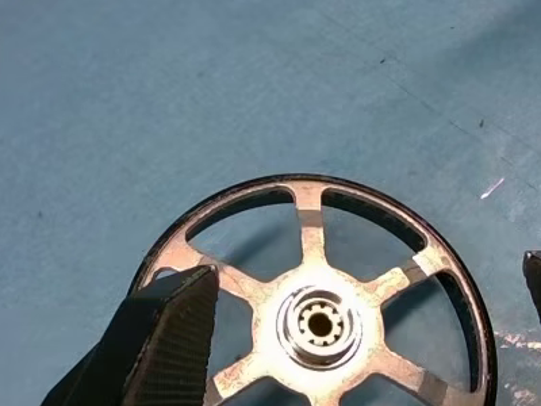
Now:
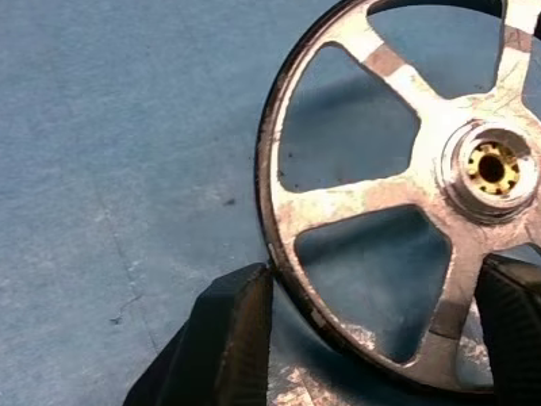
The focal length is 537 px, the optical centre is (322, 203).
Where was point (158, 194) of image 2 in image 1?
hidden
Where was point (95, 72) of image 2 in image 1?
[115, 286]
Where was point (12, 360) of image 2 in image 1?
out of view
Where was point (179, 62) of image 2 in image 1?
hidden
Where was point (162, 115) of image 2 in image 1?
hidden
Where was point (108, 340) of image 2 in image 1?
out of view
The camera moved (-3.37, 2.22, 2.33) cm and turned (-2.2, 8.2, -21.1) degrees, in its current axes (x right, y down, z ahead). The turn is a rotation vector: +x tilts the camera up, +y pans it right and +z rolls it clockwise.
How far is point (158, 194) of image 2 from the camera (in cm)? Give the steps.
In image 1: hidden, so can't triangulate
Depth ~ 11.3 cm
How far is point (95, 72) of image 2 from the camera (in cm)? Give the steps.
In image 1: (115, 286)
Lens distortion: small
Corrected for the turn = (115, 286) rotated by (2.2, -8.2, 21.1) degrees = (9, 171)
Parallax in y = 171 - 72 = 99 px
Pixels from centre = 171 - 203 = -32 px
Depth = (focal length * move down - pixels from centre * move ahead) / parallax = (537 * 2.22 - (-32) * 2.33) / 99 = (1192.14 - (-74.56)) / 99 = 1266.7 / 99 = 12.8 cm
